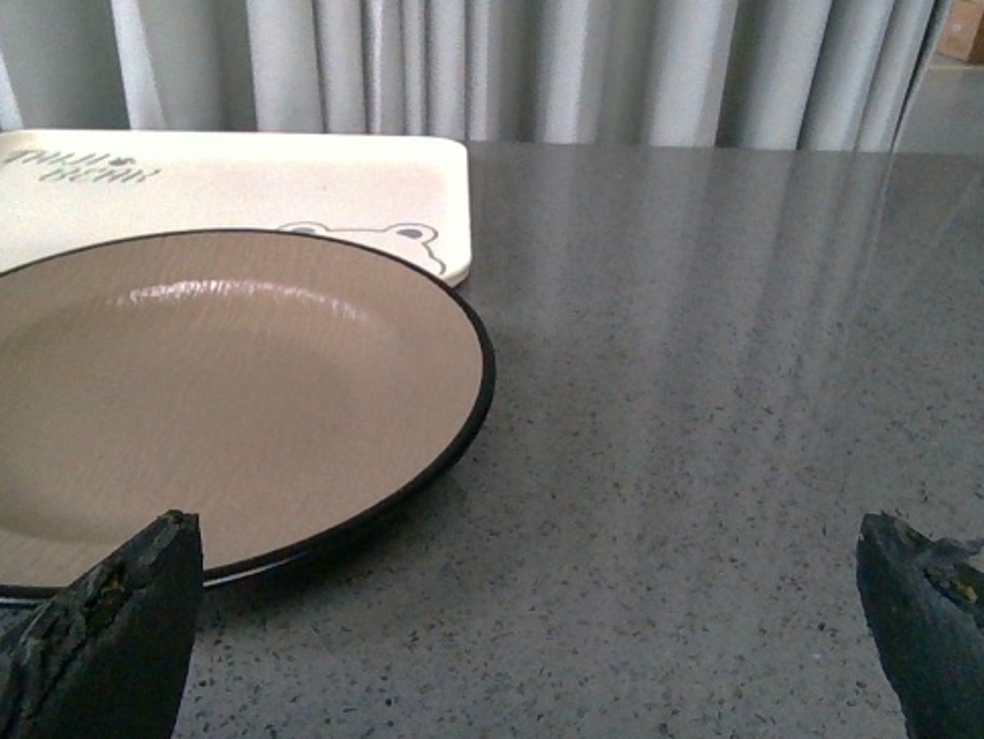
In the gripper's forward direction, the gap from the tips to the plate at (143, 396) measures 19 cm.
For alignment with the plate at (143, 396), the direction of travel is left.
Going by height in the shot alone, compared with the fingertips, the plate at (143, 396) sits higher.
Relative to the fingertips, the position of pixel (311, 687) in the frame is lower.
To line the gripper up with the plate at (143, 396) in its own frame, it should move 13 cm to the left and 10 cm down.
